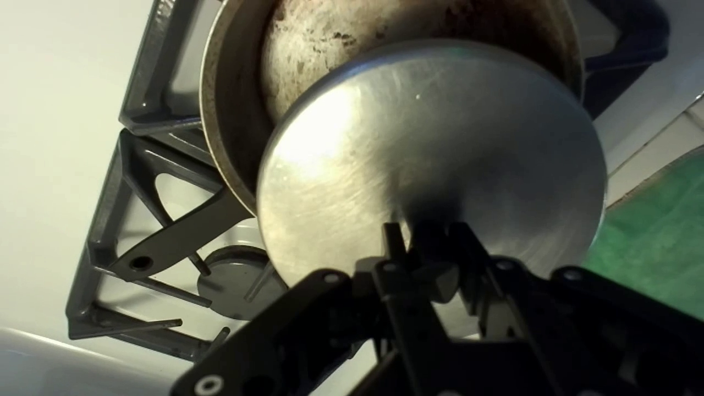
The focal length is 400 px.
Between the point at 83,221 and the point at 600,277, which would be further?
the point at 83,221

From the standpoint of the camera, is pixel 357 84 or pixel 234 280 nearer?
pixel 357 84

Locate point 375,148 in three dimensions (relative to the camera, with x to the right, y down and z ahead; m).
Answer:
(0.008, -0.020, 0.153)

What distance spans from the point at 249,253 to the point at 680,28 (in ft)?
1.10

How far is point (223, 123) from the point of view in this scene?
18.9cm

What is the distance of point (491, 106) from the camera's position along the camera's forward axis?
0.14m

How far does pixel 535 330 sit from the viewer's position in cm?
9.0

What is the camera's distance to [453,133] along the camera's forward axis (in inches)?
5.89

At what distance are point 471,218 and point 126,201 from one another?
268mm

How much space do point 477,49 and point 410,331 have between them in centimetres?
9.6

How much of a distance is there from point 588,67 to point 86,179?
1.124 ft

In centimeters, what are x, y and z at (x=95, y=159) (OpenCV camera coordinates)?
(-18.7, -3.0, 29.1)

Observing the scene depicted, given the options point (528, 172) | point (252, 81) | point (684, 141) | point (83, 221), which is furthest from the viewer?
point (83, 221)

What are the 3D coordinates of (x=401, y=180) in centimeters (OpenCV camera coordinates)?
(1.8, -0.8, 16.0)

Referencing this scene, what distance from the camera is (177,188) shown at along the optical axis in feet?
0.99

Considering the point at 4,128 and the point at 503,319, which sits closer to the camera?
the point at 503,319

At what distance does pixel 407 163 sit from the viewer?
0.16m

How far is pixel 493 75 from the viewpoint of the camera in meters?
0.14

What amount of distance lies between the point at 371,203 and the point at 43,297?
1.201 ft

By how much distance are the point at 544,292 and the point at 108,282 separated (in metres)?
0.39

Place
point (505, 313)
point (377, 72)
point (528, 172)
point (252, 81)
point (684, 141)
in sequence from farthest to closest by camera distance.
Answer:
point (684, 141) > point (252, 81) > point (528, 172) > point (377, 72) > point (505, 313)

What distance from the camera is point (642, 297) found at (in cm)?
11.0

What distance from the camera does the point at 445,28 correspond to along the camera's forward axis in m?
0.20
